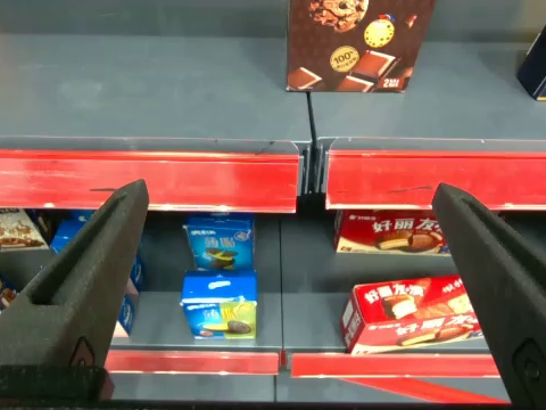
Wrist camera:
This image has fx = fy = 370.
Prompt: Could you estimate how far the spot at x=57, y=188 is from the camera (mm)? Leave out the unit.
Response: 245

Prompt: Could you estimate how far the spot at x=341, y=66 is from the camera (mm)? Leave out the unit.
Response: 253

Prompt: Could you estimate how far the spot at x=214, y=48 is from the camera (mm)? Leave out the unit.
Response: 318

Prompt: Could you estimate how far the spot at x=379, y=216 is from the camera (mm)? Leave out the unit.
Response: 579

Prompt: Could you estimate how far the spot at x=466, y=18 is from the camera (mm)? Leave out the unit.
Response: 339

